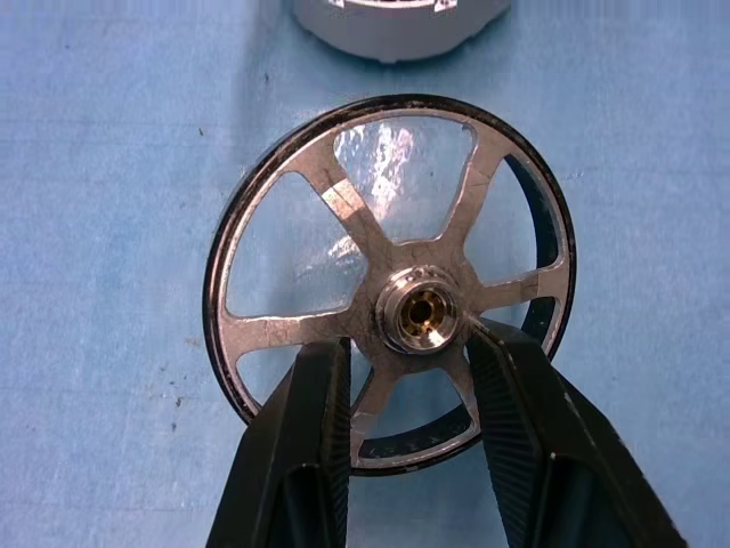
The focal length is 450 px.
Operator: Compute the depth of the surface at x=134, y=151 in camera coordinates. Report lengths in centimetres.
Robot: 15.0 centimeters
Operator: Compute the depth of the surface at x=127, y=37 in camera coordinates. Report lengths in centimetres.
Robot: 16.0 centimeters
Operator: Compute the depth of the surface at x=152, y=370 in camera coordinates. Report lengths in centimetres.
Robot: 13.9 centimeters
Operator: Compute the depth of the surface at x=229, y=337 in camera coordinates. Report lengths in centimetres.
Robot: 9.1 centimeters
